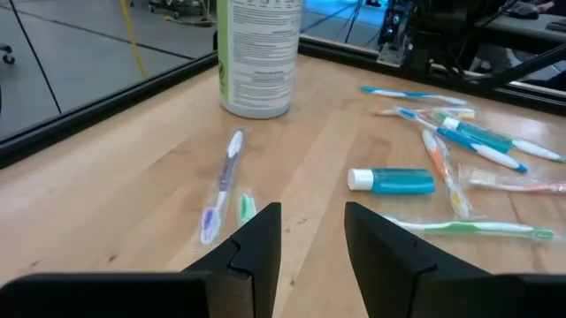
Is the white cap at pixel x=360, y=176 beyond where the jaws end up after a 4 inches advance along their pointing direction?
Yes
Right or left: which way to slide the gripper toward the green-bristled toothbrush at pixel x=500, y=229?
right
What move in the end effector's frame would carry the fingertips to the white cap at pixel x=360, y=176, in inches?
right: 2.6 / down: 2.4 / forward: 7.0
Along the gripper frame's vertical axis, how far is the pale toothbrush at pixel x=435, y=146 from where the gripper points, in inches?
down: 2.3
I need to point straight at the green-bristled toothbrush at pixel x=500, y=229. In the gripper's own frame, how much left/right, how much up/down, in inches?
right: 7.9 / down: 4.0
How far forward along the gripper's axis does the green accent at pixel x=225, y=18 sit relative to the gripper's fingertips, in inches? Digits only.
11.0
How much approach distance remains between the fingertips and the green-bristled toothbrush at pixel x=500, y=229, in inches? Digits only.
5.6
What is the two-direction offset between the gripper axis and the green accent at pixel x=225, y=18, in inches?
left: 3.3 / up: 3.9
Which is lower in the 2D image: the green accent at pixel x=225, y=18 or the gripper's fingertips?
The gripper's fingertips
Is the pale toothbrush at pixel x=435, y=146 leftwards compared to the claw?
No
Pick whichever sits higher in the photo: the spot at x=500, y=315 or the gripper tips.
The gripper tips
